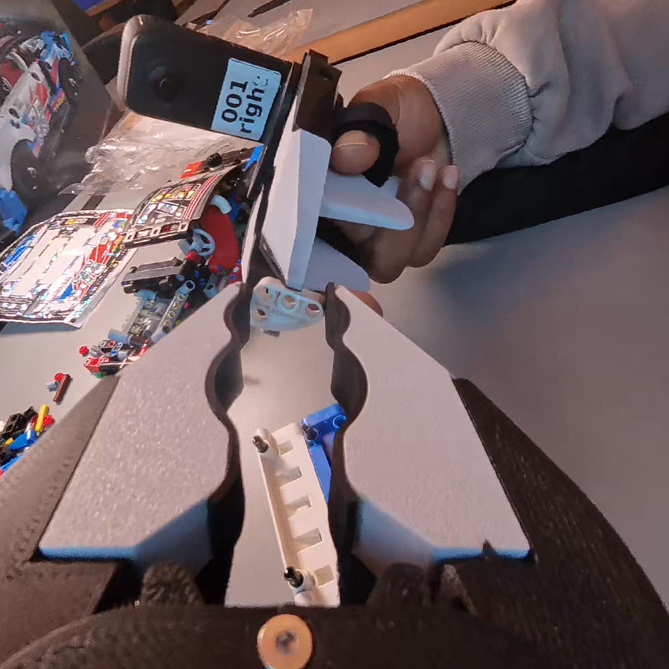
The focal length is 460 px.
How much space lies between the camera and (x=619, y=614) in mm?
61

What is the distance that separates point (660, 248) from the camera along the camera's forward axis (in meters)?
0.26

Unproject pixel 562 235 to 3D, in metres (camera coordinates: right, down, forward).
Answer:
(0.131, -0.059, 0.285)

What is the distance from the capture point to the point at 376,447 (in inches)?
3.17

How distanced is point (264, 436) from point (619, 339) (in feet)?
0.58

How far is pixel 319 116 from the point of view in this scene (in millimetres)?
176

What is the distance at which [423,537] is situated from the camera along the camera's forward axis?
0.219 ft

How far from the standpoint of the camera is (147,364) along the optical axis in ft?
0.31

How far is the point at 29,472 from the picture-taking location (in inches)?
2.72

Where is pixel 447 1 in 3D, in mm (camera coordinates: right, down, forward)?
(125, -386, 543)

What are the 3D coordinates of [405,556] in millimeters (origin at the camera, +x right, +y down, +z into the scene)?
(10, 32, 67)

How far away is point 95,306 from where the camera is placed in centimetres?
39.5

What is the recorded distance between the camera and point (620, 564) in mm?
67
